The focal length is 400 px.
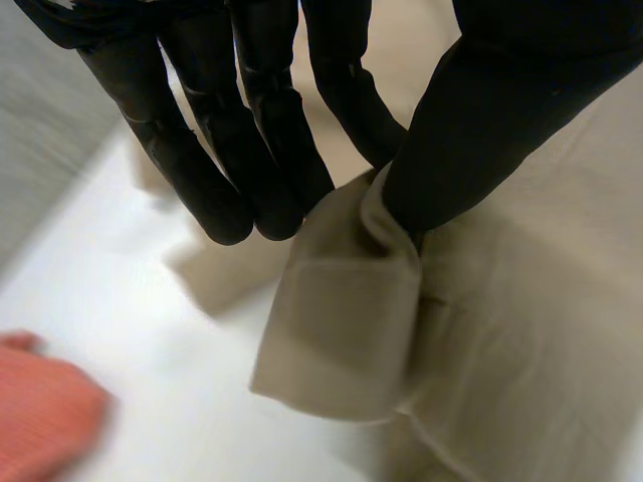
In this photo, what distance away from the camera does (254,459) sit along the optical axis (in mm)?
204

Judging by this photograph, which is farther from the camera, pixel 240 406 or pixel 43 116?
pixel 43 116

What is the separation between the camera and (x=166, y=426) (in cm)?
24.3

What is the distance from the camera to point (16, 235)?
0.542 metres

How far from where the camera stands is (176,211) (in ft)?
1.282

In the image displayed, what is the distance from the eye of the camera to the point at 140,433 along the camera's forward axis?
0.250 metres

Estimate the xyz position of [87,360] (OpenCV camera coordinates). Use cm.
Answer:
(-19.3, 9.6, 32.1)

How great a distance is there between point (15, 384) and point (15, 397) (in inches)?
0.85

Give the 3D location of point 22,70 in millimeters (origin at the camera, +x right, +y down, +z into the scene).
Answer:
(-399, -232, 521)

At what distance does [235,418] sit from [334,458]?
0.067 m

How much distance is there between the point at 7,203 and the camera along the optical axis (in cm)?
53.0

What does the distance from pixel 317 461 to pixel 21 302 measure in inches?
17.58

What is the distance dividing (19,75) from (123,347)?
0.445 meters

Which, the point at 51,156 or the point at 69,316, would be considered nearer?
the point at 69,316

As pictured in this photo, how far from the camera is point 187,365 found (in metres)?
0.263

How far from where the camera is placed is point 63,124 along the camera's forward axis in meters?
0.566

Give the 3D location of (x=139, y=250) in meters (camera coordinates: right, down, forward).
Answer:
(-0.179, 0.006, 0.383)

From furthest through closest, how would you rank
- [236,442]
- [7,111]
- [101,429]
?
1. [7,111]
2. [101,429]
3. [236,442]

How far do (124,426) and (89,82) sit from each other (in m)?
0.531

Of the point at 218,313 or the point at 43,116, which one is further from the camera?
the point at 43,116

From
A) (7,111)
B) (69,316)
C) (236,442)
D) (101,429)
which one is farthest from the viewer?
(7,111)

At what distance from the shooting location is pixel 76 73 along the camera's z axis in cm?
56.9

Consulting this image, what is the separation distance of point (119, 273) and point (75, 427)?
16.2 cm
